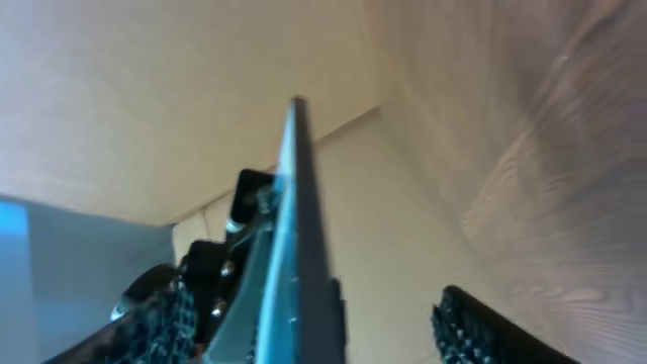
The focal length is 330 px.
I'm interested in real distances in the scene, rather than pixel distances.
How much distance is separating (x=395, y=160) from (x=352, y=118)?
0.169 meters

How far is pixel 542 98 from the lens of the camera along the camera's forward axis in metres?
0.248

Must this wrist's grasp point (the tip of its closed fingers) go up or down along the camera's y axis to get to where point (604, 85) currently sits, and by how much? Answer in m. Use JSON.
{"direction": "up", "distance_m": 0.091}

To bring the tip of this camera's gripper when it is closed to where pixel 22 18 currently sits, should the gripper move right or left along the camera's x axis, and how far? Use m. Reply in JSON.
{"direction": "left", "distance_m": 0.362}

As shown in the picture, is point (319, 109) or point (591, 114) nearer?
point (591, 114)

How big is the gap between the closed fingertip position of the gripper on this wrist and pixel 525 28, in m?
0.236

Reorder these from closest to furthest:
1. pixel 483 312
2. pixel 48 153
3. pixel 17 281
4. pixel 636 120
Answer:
pixel 483 312, pixel 636 120, pixel 48 153, pixel 17 281

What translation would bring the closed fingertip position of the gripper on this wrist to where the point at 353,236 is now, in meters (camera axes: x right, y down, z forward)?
(0.088, 0.115, 0.792)

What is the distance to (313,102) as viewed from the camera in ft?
2.558

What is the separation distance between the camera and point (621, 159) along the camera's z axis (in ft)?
0.688

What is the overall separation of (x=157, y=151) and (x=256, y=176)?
0.575 metres

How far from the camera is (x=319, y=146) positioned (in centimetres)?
98.3

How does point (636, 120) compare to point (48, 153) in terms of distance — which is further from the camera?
point (48, 153)

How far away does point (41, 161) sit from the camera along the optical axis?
60.2 centimetres

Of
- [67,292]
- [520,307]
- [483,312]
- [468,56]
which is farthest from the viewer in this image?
[67,292]

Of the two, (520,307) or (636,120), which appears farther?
(520,307)

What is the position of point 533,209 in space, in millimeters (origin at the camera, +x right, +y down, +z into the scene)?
(242, 33, 370)

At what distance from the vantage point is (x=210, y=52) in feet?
1.778

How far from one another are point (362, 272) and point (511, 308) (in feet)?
1.139

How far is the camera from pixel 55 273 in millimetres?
1767

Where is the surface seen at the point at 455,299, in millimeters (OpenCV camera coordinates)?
(36, 32, 87)

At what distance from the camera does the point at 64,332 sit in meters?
1.805

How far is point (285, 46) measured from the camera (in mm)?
599

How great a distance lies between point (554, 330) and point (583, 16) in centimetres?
57.1

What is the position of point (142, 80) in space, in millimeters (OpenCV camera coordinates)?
(-293, -164, 534)

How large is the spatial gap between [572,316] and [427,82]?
0.377 meters

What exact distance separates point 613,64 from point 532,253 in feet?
1.130
